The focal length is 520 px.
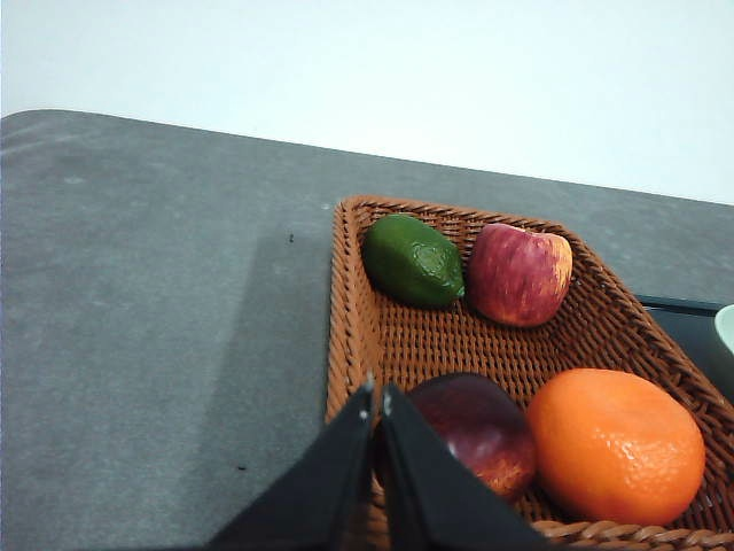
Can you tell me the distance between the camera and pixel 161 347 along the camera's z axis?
0.316 m

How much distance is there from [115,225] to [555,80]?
56.0 cm

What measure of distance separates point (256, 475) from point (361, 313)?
0.098m

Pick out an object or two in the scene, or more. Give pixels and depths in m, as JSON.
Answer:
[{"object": "green fruit", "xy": [412, 261], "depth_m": 0.357}, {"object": "basket", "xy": [458, 339], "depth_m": 0.358}, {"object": "orange", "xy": [615, 444], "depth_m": 0.216}, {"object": "dark red fruit", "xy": [476, 429], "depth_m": 0.207}, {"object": "apple", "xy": [520, 272], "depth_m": 0.343}]

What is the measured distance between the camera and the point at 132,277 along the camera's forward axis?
375 millimetres

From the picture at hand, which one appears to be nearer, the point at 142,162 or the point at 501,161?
the point at 142,162

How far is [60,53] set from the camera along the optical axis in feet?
2.057

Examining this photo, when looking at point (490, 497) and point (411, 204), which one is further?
point (411, 204)

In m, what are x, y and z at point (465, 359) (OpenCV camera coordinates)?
(0.054, 0.056, 0.340)

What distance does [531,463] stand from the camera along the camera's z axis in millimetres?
215

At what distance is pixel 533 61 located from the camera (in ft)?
2.209

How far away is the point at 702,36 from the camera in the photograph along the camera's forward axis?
2.203 ft

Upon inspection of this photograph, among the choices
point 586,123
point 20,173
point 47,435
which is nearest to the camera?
point 47,435

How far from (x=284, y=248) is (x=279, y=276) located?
0.157 feet

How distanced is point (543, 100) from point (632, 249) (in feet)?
0.804

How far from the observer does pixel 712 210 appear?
0.771m

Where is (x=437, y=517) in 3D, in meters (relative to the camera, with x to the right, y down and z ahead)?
(0.008, 0.034, 0.074)

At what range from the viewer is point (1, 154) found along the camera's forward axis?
514 mm
